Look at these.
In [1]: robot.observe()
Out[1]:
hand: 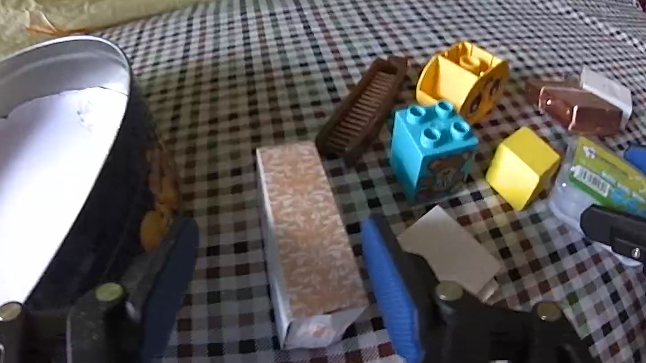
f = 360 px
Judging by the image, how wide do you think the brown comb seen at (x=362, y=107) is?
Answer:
2.8 centimetres
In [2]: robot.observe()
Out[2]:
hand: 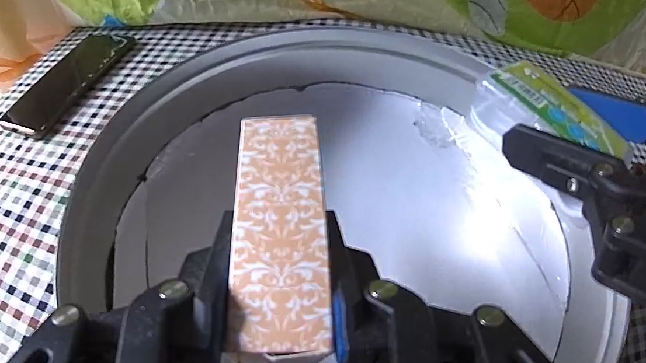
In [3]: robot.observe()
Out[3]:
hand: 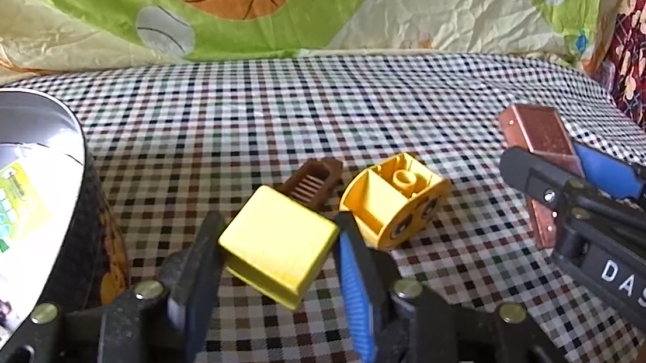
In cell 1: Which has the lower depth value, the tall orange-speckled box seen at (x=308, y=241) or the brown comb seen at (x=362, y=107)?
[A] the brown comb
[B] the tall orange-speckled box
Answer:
B
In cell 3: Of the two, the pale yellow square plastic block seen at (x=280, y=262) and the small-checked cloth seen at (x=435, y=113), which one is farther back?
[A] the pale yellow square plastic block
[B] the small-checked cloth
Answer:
B
